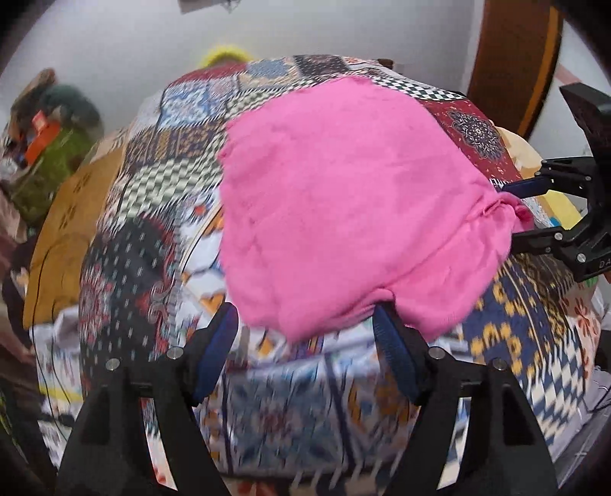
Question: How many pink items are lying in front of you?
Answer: One

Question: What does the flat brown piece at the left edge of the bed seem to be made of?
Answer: Cardboard

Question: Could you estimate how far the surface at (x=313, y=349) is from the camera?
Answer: That's 0.12m.

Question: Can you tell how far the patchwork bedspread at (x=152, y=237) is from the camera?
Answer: 0.23m.

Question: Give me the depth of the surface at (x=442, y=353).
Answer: Maybe 0.07m.

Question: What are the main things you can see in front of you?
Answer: Pink cloth, patterned bedspread, black grippers, cardboard, clutter on the left

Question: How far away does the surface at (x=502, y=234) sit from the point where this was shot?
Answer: Close to 0.13m.

